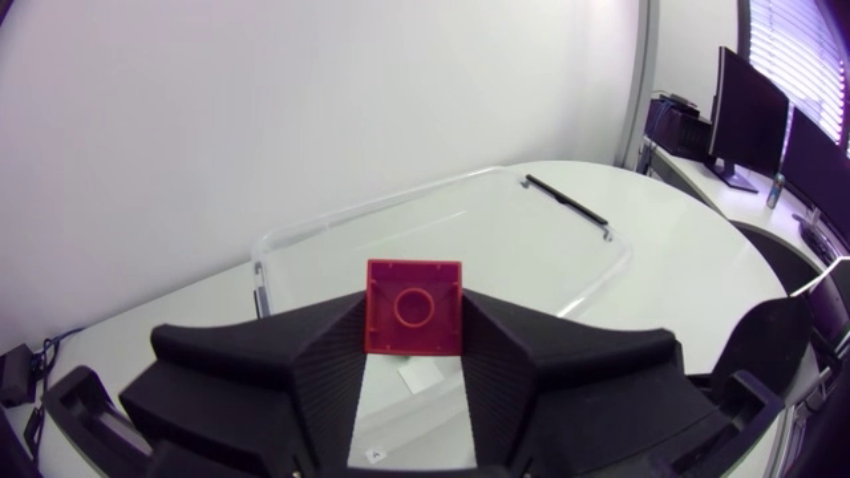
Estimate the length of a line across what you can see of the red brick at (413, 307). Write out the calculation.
Physical span ≈ 3.2 cm
Opposite edges: (413, 260), (413, 355)
Span in the image = 355 - 260 = 95 px
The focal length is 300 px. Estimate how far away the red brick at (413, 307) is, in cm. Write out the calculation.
Depth = focal length * physical span / span in the image = 300 * 3.2 / 95 = 10.1 cm
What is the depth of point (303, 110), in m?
0.424
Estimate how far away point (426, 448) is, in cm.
23.1
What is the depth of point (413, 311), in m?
0.097
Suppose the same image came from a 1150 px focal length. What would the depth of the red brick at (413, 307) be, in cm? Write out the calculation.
Depth = focal length * physical span / span in the image = 1150 * 3.2 / 95 = 38.7 cm
